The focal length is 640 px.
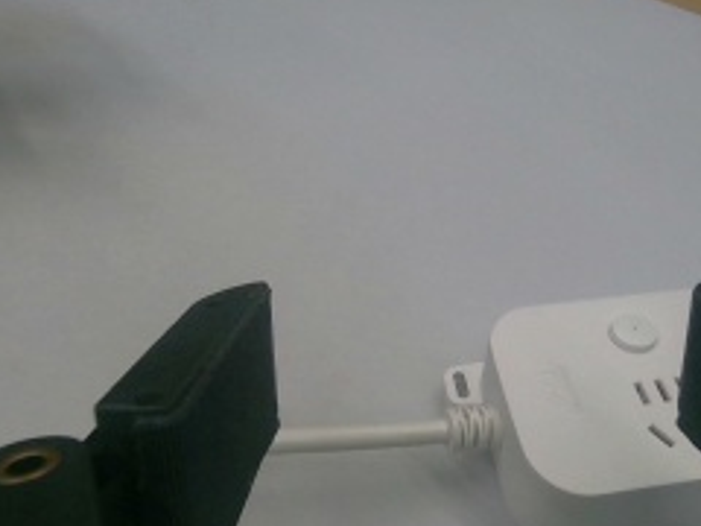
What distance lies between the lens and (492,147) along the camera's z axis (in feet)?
1.07

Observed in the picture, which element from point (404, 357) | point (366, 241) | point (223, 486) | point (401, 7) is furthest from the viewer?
point (401, 7)

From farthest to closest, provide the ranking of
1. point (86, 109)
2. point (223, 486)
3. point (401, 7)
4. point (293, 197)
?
point (401, 7) > point (86, 109) > point (293, 197) > point (223, 486)

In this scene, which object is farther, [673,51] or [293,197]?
[673,51]

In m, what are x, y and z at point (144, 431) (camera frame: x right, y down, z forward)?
(-0.021, 0.017, 0.066)

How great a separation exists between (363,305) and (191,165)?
13.3 cm

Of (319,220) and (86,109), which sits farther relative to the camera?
(86,109)

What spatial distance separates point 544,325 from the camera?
0.19m

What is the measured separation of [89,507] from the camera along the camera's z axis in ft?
0.19

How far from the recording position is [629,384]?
6.89 inches

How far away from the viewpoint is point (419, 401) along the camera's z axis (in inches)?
8.39

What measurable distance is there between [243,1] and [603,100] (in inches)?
10.99

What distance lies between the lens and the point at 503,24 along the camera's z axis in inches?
17.54

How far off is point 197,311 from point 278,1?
0.45m

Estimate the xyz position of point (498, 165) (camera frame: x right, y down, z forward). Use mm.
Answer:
(75, -49, 315)

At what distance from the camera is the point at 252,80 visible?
0.39 meters

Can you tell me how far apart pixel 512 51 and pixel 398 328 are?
256mm

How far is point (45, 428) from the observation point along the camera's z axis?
21.4cm

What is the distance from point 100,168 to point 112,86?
0.288 feet

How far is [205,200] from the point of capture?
30.4 cm

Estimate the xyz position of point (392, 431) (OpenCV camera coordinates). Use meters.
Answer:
(0.012, 0.048, 0.179)

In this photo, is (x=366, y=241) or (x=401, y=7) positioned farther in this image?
(x=401, y=7)

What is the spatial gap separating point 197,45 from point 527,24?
0.745 ft
